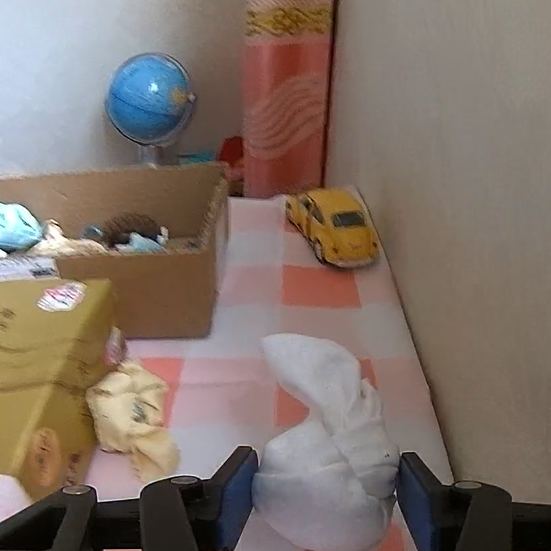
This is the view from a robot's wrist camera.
need width of the yellow toy car
Measure in millimetres. Just the number.
51

Distance from the pale yellow cloth @ (125, 401) to the yellow toy car @ (328, 215), in millimetres? Just the number.
226

For the pale yellow cloth @ (125, 401) and the yellow toy car, which is farther from the camera?
yellow toy car

